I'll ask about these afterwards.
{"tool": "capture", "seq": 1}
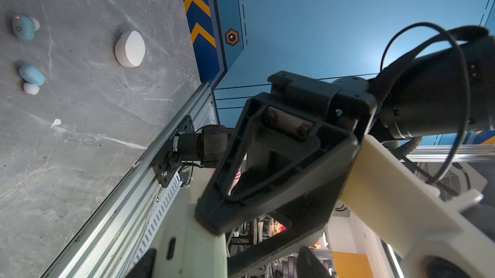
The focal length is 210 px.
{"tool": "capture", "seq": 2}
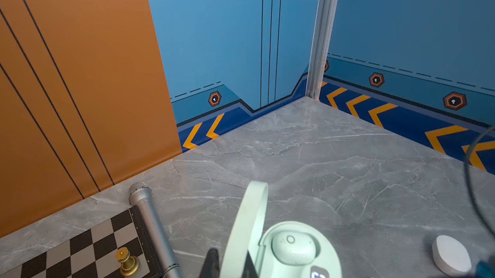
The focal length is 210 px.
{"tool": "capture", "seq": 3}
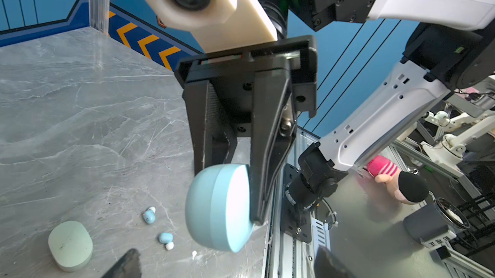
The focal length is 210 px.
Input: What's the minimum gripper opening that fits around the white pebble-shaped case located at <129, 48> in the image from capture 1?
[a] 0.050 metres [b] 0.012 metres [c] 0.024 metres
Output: [a] 0.050 metres
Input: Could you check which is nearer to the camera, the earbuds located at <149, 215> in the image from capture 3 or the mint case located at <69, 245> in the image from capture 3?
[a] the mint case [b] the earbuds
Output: [a] the mint case
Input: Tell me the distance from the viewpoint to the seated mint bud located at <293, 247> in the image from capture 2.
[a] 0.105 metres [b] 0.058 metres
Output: [a] 0.105 metres
